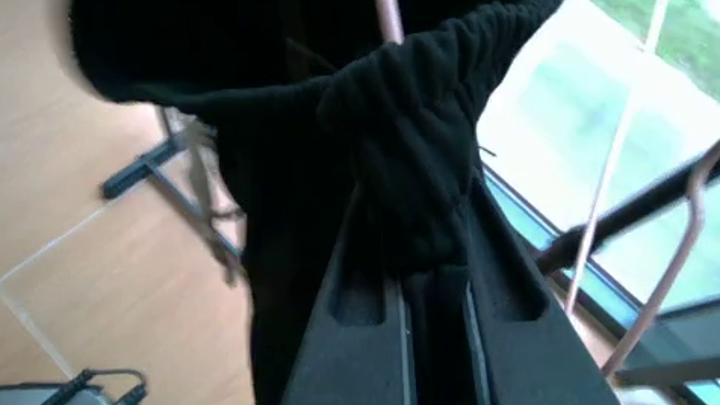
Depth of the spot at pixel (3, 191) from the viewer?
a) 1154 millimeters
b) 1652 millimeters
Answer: a) 1154 millimeters
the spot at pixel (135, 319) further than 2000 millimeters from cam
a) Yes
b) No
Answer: b) No
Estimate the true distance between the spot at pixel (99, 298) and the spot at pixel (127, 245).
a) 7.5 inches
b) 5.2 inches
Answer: b) 5.2 inches
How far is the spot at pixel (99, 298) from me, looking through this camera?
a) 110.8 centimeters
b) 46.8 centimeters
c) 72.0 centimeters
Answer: a) 110.8 centimeters
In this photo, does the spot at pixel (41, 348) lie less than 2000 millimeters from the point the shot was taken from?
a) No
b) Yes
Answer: b) Yes
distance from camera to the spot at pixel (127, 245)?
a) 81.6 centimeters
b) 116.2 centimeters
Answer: b) 116.2 centimeters
